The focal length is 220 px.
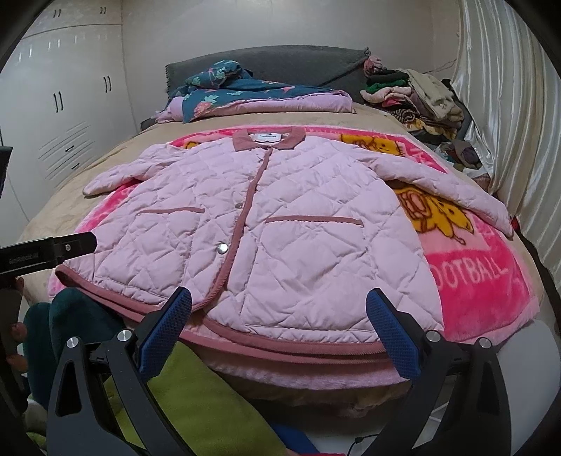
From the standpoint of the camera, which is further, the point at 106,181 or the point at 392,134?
the point at 392,134

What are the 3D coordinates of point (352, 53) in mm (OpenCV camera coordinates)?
(743, -1794, 1546)

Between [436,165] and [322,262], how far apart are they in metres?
0.594

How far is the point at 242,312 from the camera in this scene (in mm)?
200

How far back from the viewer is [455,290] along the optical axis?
219mm

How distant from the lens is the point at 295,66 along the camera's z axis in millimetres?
1683

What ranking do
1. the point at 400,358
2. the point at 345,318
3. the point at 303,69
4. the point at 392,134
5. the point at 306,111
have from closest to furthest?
the point at 400,358 → the point at 345,318 → the point at 392,134 → the point at 306,111 → the point at 303,69

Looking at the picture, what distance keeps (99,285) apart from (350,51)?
8.289 ft

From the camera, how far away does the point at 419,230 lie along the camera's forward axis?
0.315 metres

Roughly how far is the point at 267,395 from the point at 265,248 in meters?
0.179

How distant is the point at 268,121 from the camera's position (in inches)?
41.64

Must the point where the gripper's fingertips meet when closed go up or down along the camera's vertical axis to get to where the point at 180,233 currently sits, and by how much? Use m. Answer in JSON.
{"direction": "up", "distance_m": 0.031}

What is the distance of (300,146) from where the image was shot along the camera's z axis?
57.2 cm

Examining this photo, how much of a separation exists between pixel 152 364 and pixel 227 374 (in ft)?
0.510

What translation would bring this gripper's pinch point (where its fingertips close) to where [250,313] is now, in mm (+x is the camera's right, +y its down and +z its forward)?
(-29, 46, 69)

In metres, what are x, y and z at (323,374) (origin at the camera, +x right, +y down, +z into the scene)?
(0.042, 0.139, 0.169)

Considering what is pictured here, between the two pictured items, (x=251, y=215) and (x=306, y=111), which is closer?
(x=251, y=215)

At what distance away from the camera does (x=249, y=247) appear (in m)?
0.267

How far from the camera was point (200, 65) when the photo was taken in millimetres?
1656

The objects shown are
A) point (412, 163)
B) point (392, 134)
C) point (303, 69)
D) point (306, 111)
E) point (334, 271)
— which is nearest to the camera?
point (334, 271)

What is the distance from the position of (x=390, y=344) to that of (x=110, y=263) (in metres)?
0.335

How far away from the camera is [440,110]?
1176mm

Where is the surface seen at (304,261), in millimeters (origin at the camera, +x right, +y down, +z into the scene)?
(29, 36, 244)

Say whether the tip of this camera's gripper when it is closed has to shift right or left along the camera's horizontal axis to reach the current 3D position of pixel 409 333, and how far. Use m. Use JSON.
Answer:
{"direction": "right", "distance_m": 0.051}

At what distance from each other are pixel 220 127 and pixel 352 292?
1.091 meters

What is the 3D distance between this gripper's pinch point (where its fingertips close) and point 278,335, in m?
0.082

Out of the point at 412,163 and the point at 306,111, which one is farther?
the point at 306,111
